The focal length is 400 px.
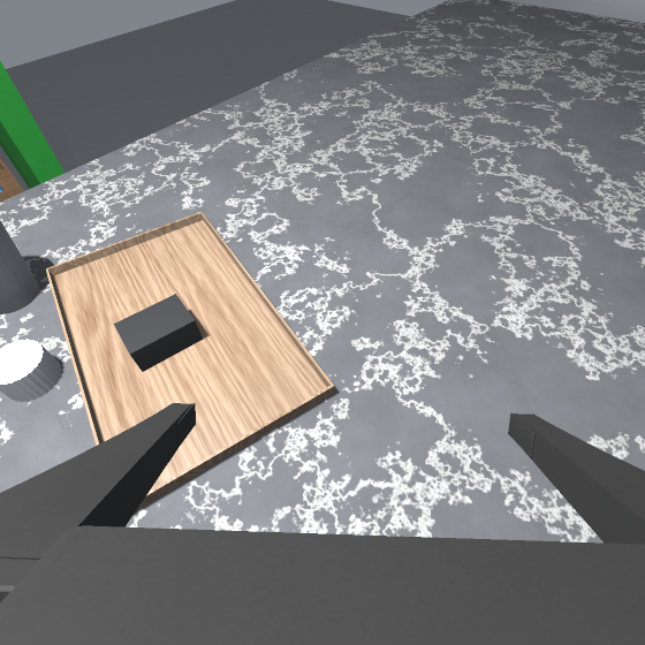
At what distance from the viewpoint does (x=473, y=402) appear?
357 millimetres

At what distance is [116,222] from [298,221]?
0.248 meters

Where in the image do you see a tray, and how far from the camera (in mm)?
(214, 372), 381 mm

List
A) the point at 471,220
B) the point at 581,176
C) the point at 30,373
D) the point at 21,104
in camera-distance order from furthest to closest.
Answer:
1. the point at 21,104
2. the point at 581,176
3. the point at 471,220
4. the point at 30,373

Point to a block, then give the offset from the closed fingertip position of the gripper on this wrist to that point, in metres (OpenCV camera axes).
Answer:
[158,332], offset (-0.165, -0.024, 0.238)

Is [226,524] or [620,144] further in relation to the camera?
[620,144]

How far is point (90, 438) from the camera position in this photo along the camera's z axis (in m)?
0.345

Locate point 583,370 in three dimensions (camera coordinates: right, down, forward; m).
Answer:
(0.248, 0.045, 0.376)

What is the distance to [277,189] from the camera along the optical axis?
57.9 centimetres

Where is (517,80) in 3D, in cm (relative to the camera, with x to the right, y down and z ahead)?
(39.8, -49.4, 80.5)

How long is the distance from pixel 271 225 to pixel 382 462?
0.338 m

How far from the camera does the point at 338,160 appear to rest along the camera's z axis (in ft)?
2.052

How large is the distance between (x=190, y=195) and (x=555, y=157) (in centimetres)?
56.1

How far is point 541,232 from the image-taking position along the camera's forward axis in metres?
0.504

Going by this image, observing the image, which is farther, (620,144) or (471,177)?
(620,144)

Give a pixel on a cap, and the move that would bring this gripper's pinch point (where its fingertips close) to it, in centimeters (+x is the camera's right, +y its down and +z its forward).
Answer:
(27, 370), offset (-27.4, 1.0, 21.7)

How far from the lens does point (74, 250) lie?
504 mm

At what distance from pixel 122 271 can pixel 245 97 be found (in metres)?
0.504

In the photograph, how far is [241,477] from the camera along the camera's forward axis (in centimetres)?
32.1

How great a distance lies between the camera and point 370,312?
0.427 m
